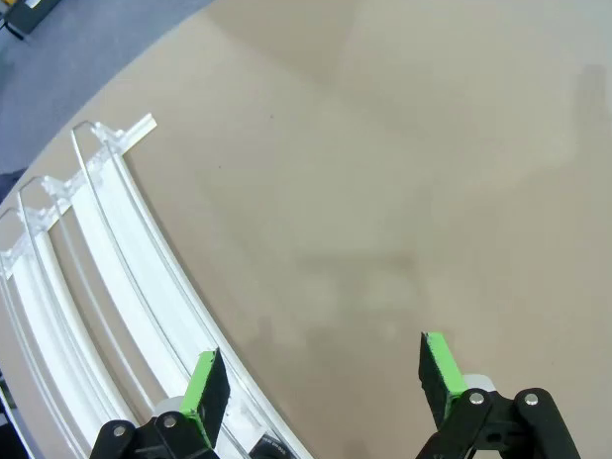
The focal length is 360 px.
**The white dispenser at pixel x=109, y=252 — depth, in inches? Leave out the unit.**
10.7

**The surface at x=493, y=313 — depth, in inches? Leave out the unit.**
8.8

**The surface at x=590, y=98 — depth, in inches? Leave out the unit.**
9.3

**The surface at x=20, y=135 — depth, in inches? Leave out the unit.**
53.1

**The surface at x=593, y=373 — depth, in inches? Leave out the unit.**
7.8

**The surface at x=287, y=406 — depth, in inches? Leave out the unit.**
9.1

